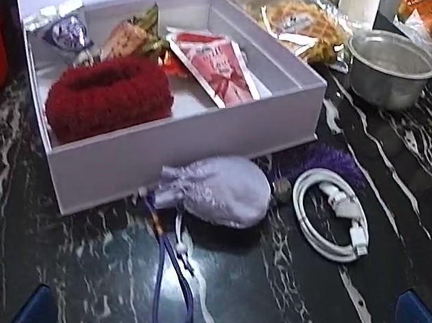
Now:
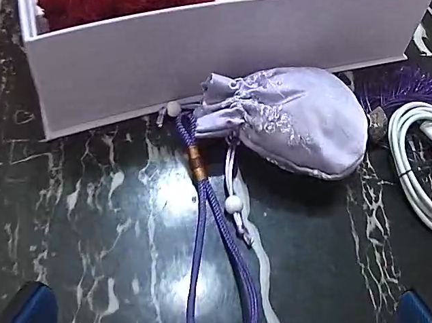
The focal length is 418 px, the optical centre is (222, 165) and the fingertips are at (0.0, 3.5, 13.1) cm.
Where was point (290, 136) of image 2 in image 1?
[212, 202]
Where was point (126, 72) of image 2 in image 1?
[111, 170]
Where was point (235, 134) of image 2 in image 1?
[181, 204]
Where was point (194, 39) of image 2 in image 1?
[154, 144]
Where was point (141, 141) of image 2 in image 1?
[122, 213]
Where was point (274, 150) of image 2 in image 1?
[203, 213]
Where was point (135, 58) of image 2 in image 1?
[116, 160]
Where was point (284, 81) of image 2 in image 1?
[208, 167]
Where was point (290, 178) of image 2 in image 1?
[218, 229]
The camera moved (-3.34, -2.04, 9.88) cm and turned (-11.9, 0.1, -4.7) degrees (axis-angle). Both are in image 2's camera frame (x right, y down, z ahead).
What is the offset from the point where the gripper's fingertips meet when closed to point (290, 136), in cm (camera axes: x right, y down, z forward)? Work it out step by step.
In image 1: (212, 202)
Lens distortion: small
Corrected for the turn = (212, 202) rotated by (11.9, -0.1, 4.7) degrees = (212, 114)
Shift in x = 212 − 290 = -78 px
Pixels from centre = 212 − 222 = -10 px
Depth = (focal length × move right − pixels from centre × move ahead) ÷ shift = (418 × (-3.34) − (-10) × 9.88) ÷ (-78) = (-1396.12 − (-98.8)) ÷ (-78) = -1297.32 ÷ (-78) = 16.6 cm
Right of the camera = (x − centre x) × depth ÷ focal length = (290 − 222) × 16.6 ÷ 418 = 2.7 cm
Down from the camera = (y − centre y) × depth ÷ focal length = (136 − 165) × 16.6 ÷ 418 = -1.2 cm
From the fingertips = (right, down, depth) − fingertips = (2.7, -1.2, 16.6) − (0.0, 3.5, 13.1) = (2.7, -4.7, 3.5) cm
Would closing now pinch that exact spot? no
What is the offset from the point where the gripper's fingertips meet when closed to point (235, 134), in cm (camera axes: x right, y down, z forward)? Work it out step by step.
In image 1: (181, 204)
Lens distortion: small
Corrected for the turn = (181, 204) rotated by (11.9, -0.1, 4.7) degrees = (181, 113)
Shift in x = 181 − 235 = -54 px
Pixels from centre = 181 − 222 = -41 px
Depth = (focal length × move right − pixels from centre × move ahead) ÷ shift = (418 × (-3.34) − (-41) × 9.88) ÷ (-54) = (-1396.12 − (-405.08)) ÷ (-54) = -991.04 ÷ (-54) = 18.4 cm
Right of the camera = (x − centre x) × depth ÷ focal length = (235 − 222) × 18.4 ÷ 418 = 0.6 cm
Down from the camera = (y − centre y) × depth ÷ focal length = (134 − 165) × 18.4 ÷ 418 = -1.4 cm
From the fingertips = (right, down, depth) − fingertips = (0.6, -1.4, 18.4) − (0.0, 3.5, 13.1) = (0.6, -4.9, 5.3) cm
Would closing now pinch that exact spot? no
